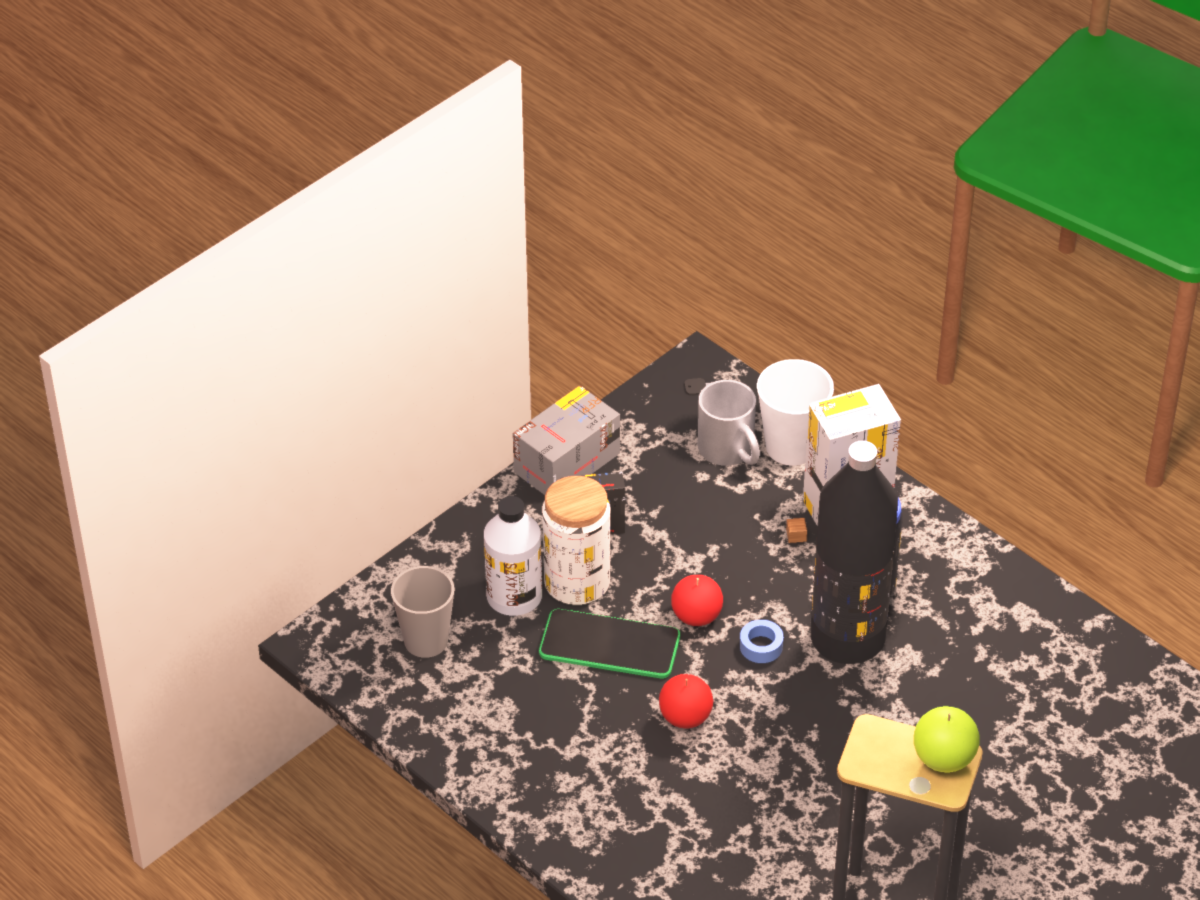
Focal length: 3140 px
Looking through the camera, the bottle at (854, 560) is about 3.50 meters away.
Along the camera's viewing axis, the key at (695, 386) is 3.94 meters out.
Measured from the camera, the phone at (610, 643) is 3.64 meters away.
Comparing the coin at (919, 785) and the spot at (583, 415), the smaller distance from the camera belongs to the coin at (919, 785).
Relative to the camera, the spot at (888, 570) sits at a depth of 3.54 meters.
